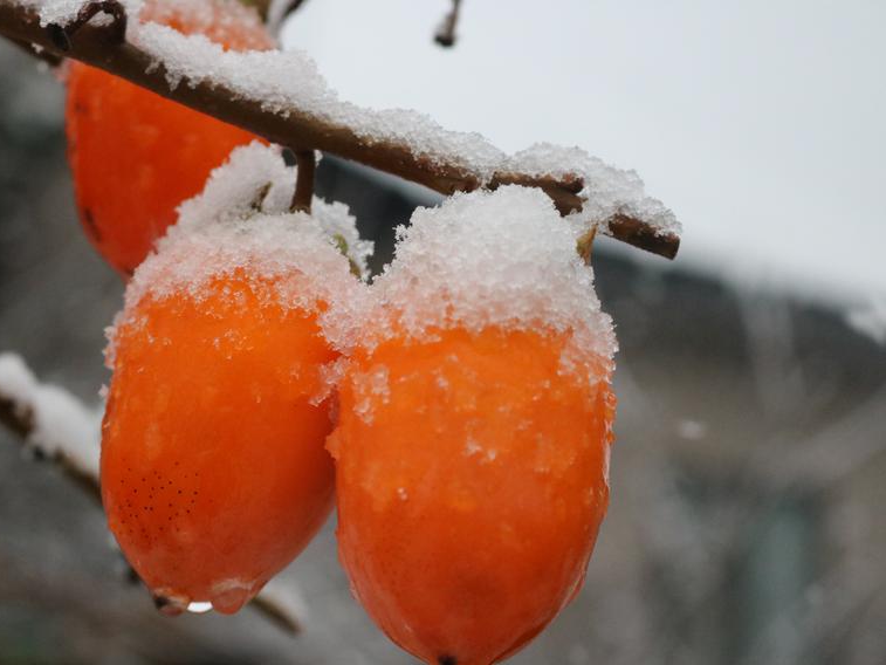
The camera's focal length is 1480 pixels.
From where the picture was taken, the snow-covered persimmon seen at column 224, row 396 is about 26.3 cm away.
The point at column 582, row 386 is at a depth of 25.5 cm.
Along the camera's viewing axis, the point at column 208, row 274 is 27.6 cm out.
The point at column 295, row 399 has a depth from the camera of 26.5 cm.
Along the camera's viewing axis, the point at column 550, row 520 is 25.0 cm out.
